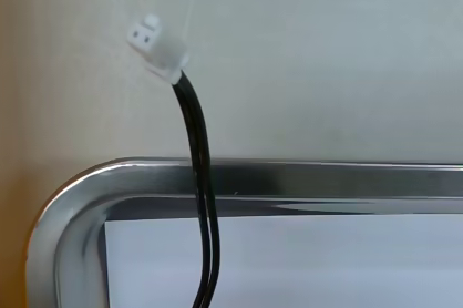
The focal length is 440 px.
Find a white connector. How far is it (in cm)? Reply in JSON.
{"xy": [161, 52], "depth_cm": 15.3}
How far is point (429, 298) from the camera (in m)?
0.177
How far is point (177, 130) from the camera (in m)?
0.160
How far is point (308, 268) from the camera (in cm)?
17.3
